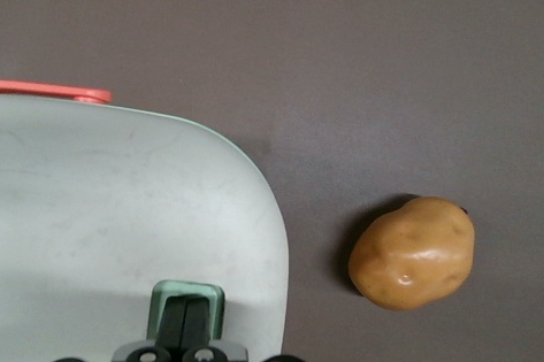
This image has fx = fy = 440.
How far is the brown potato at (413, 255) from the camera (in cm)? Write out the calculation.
Actual span ≈ 8.9 cm
Edges: (357, 286), (472, 224)
Span in the image = √((472 − 357)² + (286 − 224)²) = 131 px
Depth = focal length × actual span / span in the image = 440 × 8.9 / 131 = 29.9 cm
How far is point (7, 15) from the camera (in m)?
0.339
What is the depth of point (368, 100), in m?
0.344
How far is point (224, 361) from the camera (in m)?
0.107
